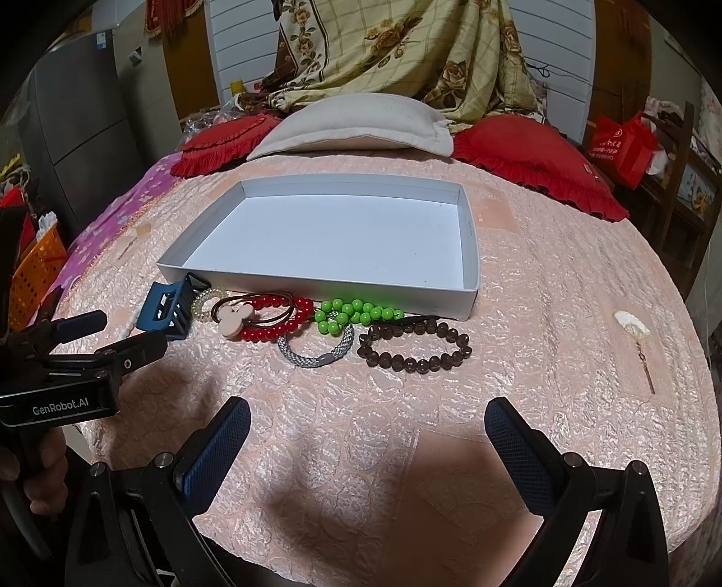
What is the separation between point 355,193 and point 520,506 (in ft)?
1.303

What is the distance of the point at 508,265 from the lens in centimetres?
26.1

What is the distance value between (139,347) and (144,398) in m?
0.109

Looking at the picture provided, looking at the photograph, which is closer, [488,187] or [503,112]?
[488,187]

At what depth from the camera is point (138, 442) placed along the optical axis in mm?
159

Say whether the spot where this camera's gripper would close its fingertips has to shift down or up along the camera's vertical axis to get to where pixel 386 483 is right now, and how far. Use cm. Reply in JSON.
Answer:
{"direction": "down", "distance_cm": 6.2}

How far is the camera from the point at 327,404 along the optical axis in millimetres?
183

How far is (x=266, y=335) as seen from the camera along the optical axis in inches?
8.31

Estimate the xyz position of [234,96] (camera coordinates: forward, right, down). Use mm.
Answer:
(792, -541, -942)

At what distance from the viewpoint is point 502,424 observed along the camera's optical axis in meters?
0.091

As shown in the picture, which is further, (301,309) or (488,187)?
(488,187)

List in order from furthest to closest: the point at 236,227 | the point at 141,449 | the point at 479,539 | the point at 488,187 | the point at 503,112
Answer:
1. the point at 503,112
2. the point at 488,187
3. the point at 236,227
4. the point at 141,449
5. the point at 479,539

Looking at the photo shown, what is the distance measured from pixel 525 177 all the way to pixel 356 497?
0.528m

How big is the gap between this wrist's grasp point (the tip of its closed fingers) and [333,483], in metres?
0.069

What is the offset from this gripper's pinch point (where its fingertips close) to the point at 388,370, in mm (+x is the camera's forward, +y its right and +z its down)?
(68, 17, -1)

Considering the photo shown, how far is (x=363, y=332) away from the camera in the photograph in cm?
22.0

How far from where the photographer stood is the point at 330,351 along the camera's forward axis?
0.693 ft

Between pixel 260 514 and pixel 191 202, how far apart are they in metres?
0.535

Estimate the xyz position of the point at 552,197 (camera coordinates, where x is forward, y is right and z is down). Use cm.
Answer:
(37.3, 33.3, -21.7)

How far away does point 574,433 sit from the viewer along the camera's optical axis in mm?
148

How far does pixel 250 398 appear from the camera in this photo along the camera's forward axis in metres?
0.187

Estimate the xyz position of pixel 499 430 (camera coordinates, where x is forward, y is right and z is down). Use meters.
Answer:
(0.093, 0.053, 0.042)

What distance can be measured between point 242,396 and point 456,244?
0.841ft

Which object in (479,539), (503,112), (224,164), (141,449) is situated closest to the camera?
(479,539)

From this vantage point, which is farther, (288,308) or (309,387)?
(288,308)

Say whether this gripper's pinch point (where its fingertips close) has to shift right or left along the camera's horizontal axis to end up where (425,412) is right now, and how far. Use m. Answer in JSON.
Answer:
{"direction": "right", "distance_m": 0.040}

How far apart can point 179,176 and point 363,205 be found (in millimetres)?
618
